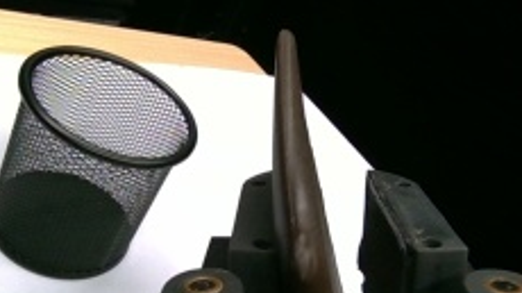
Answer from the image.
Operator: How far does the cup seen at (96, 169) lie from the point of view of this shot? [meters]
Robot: I'd say 0.229 meters.
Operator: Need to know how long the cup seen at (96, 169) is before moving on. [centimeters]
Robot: I'd say 12.8 centimeters.
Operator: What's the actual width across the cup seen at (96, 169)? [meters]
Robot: I'd put it at 0.074 meters.
